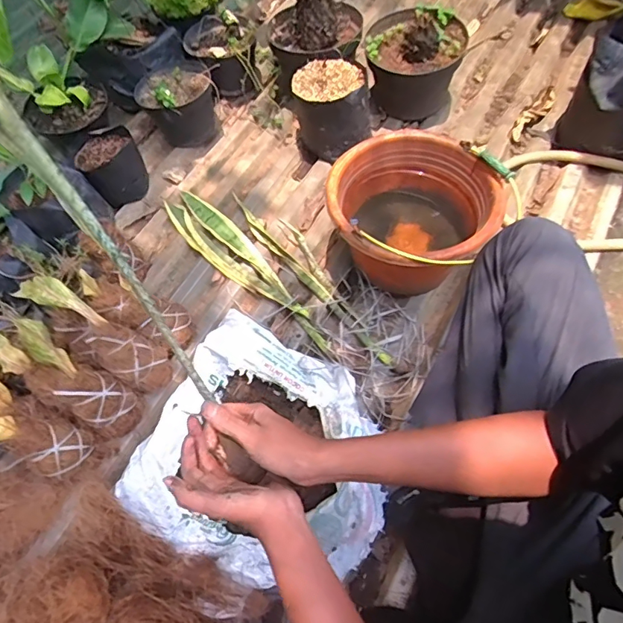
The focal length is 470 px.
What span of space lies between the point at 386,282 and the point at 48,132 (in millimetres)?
778

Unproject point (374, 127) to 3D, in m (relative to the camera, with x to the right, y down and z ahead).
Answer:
(0.149, -0.435, 1.115)

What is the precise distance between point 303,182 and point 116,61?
523mm

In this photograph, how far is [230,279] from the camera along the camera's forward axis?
0.916m

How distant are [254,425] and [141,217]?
708mm

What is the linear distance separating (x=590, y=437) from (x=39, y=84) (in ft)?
3.645

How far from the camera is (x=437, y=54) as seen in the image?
100.6cm

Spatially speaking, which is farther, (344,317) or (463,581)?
(344,317)

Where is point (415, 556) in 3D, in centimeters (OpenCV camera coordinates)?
(13.3, 31.3, 60.5)

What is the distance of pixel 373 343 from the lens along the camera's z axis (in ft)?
2.679

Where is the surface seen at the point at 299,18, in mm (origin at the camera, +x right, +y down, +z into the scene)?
(-25, -636, 1024)

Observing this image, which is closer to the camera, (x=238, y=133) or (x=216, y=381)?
(x=216, y=381)

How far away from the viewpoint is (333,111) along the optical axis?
946 mm

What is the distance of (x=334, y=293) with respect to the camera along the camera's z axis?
88.0 centimetres

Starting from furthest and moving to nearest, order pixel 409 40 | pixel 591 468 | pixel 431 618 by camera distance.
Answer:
pixel 409 40 → pixel 431 618 → pixel 591 468

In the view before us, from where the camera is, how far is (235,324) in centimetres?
82.9

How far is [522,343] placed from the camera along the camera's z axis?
52.9cm

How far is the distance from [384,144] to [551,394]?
52.3cm

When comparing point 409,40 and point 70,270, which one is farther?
point 409,40

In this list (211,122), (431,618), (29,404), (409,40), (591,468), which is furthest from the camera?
(211,122)

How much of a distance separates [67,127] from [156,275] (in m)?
0.384

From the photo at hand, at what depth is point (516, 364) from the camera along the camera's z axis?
532 mm

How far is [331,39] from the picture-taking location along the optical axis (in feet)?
3.395
